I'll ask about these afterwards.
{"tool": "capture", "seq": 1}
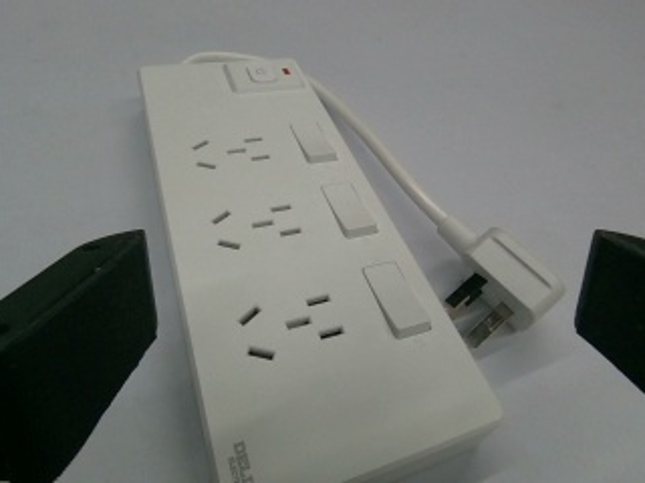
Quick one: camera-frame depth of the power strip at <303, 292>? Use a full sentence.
In camera coordinates, the power strip at <303, 292> has a depth of 149 mm.
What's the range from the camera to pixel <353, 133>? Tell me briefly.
The range from the camera to pixel <353, 133> is 249 mm.
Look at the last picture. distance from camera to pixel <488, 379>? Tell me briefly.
Along the camera's viewing axis, pixel <488, 379> is 163 mm out.
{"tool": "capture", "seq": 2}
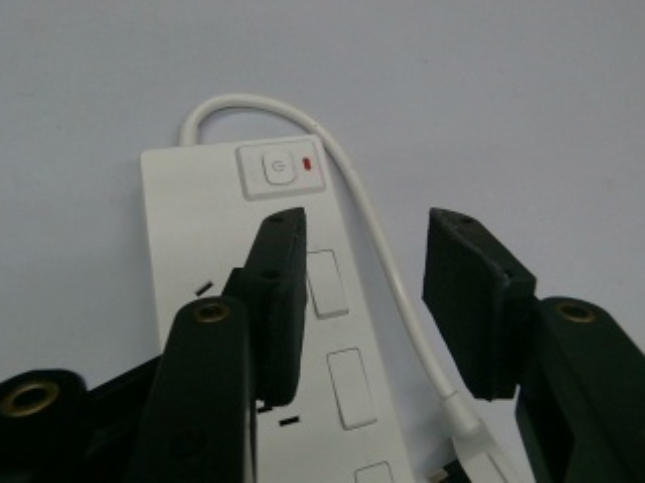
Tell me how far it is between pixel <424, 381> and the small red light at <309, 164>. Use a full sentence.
A straight line from pixel <424, 381> to the small red light at <309, 164> would be 116 mm long.
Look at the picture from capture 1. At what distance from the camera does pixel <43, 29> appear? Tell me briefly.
The image puts pixel <43, 29> at a depth of 282 mm.
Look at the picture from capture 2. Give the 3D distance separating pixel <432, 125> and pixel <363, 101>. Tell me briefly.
The distance separating pixel <432, 125> and pixel <363, 101> is roughly 44 mm.
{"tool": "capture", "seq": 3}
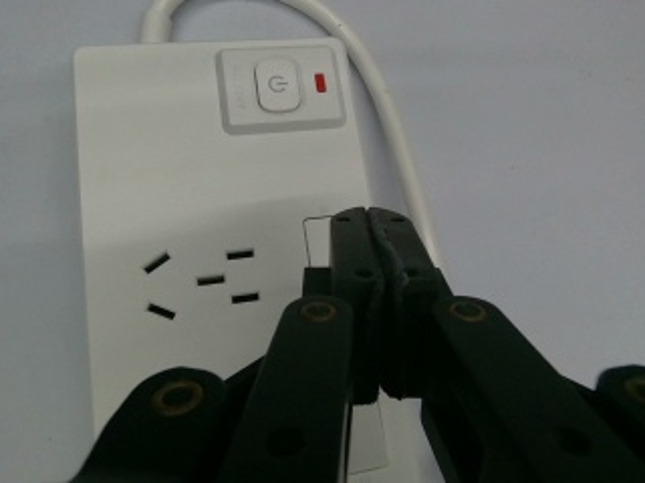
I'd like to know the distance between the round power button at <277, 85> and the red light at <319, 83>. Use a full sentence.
Between the round power button at <277, 85> and the red light at <319, 83>, the distance is 14 mm.
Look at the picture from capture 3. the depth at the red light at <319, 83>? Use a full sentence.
The distance from the camera to the red light at <319, 83> is 139 mm.
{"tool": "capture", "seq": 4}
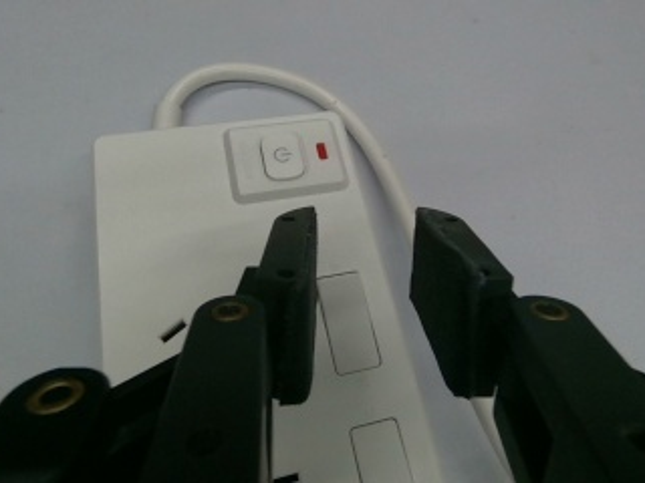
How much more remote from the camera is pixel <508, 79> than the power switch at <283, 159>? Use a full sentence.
In this image, pixel <508, 79> is behind the power switch at <283, 159> by roughly 58 mm.
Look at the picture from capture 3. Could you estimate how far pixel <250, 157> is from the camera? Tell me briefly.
The distance from the camera to pixel <250, 157> is 133 mm.
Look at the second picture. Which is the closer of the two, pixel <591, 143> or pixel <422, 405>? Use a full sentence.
Between pixel <591, 143> and pixel <422, 405>, the one that comes first in depth is pixel <422, 405>.
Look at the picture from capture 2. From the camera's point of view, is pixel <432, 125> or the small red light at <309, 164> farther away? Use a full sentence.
Between the small red light at <309, 164> and pixel <432, 125>, the greater distance from the camera belongs to pixel <432, 125>.
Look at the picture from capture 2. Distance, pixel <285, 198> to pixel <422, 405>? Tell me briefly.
The distance of pixel <285, 198> from pixel <422, 405> is about 114 mm.
